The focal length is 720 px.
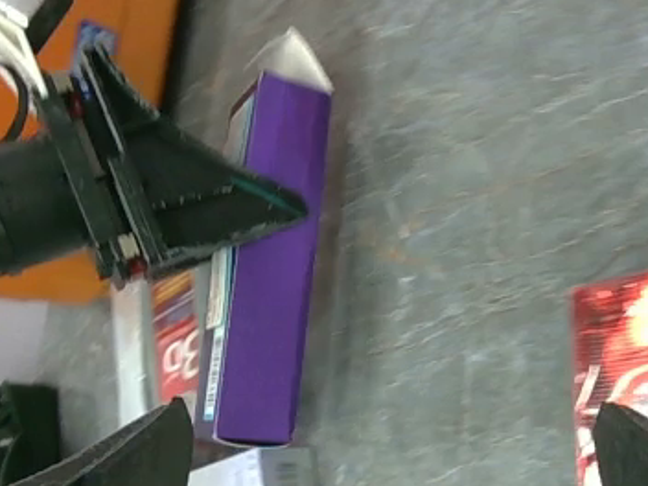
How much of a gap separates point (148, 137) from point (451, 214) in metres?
0.147

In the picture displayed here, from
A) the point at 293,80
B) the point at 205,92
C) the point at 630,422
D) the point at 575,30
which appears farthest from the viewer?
the point at 205,92

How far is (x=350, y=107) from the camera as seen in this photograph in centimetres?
43.7

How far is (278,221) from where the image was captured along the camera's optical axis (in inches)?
14.35

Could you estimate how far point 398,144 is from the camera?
1.304 ft

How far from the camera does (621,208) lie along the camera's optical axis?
0.934 feet

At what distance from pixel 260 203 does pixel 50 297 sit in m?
0.291

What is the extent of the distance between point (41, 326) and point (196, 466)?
390 millimetres

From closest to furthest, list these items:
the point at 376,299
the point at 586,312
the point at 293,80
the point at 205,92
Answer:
the point at 586,312, the point at 376,299, the point at 293,80, the point at 205,92

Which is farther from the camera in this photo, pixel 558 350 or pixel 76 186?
pixel 76 186

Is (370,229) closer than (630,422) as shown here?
No

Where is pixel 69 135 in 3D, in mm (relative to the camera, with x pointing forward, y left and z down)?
(331, 109, -45)

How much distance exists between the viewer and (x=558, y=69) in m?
0.327

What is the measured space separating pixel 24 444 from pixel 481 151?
48.5cm

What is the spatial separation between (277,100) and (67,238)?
5.10 inches

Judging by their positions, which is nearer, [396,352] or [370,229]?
[396,352]

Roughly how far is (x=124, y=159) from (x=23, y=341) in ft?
1.718

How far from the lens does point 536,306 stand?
11.95 inches

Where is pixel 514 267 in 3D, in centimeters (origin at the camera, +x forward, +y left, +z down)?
(31.8, -8.6, 1.1)

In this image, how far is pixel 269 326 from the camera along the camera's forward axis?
0.361m

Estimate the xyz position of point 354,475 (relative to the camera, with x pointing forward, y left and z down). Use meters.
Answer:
(0.364, -0.016, 0.121)

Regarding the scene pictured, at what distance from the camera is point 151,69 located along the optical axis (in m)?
0.589

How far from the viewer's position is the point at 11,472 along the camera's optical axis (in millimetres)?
607
